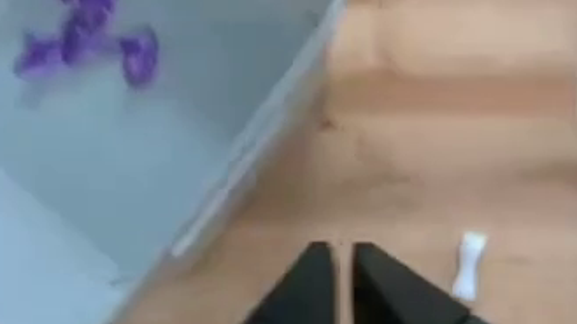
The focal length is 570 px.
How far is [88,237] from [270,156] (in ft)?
0.270

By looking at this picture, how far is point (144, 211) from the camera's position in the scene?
230 millimetres

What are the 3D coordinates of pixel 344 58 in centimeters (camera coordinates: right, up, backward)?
(2.2, 4.1, -22.6)

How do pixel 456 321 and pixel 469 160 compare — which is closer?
pixel 456 321

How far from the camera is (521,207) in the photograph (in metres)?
0.209

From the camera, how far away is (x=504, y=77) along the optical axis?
214 millimetres

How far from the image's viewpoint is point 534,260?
206mm

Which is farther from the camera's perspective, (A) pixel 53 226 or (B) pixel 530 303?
(A) pixel 53 226

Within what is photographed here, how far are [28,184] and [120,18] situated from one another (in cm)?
8.0

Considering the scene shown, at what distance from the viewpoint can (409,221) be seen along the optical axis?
0.215 metres

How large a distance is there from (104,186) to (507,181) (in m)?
0.159

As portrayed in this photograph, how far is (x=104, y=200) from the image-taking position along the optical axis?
0.765 ft

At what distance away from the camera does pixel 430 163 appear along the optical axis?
21.6 cm

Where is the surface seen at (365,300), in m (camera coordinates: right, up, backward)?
(0.012, -0.021, -0.085)

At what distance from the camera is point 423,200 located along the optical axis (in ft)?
0.706

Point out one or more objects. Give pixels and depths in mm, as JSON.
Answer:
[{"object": "small whitish trinket", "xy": [470, 268], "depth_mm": 209}]

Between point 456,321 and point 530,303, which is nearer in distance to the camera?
point 456,321

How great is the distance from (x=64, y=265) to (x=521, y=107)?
0.181 meters
